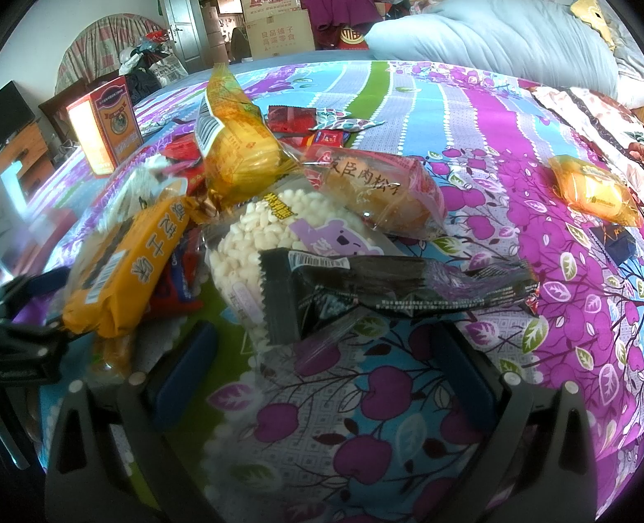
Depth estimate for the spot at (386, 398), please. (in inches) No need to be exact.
3 in or so.
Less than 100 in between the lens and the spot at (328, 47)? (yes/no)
Yes
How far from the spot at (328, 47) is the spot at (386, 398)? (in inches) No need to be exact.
Straight line: 67 in.
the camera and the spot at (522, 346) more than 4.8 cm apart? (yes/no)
Yes
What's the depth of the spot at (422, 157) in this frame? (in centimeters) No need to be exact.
It's roughly 19 cm from the lens.
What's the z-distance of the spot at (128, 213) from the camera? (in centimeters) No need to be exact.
It's about 16 cm away.
